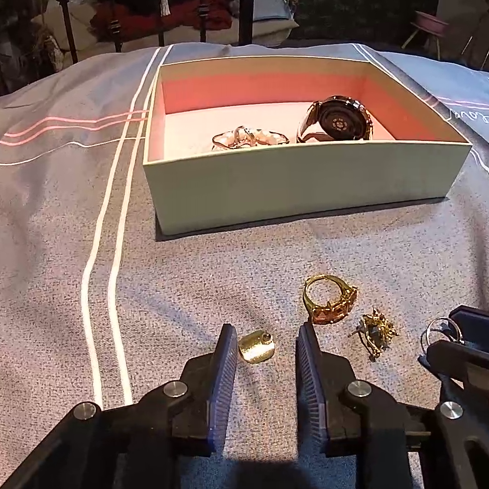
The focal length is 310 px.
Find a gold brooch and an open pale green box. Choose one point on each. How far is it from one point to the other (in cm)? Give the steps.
Gold brooch: at (377, 332), depth: about 12.3 cm
Open pale green box: at (300, 177), depth: about 15.1 cm
Difference across the image: about 7.9 cm
Depth difference = 15.1 - 12.3 = 2.8 cm
Total distance = sqrt(difference across the image^2 + depth difference^2) = sqrt(7.9^2 + 2.8^2) = 8.4 cm
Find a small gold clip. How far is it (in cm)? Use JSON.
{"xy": [256, 346], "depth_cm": 12.1}
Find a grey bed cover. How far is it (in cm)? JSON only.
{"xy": [21, 267], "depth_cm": 13.2}
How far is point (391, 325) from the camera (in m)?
0.128
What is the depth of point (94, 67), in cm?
29.8
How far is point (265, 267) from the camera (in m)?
0.148
